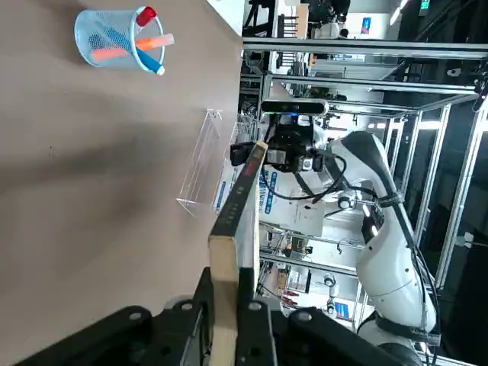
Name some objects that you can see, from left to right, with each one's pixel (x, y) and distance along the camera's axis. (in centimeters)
- mesh pen holder: [104, 38], 43.9 cm
- blue marker: [117, 37], 42.7 cm
- red marker: [148, 14], 39.4 cm
- orange marker: [167, 40], 47.1 cm
- clear acrylic stand: [208, 149], 100.1 cm

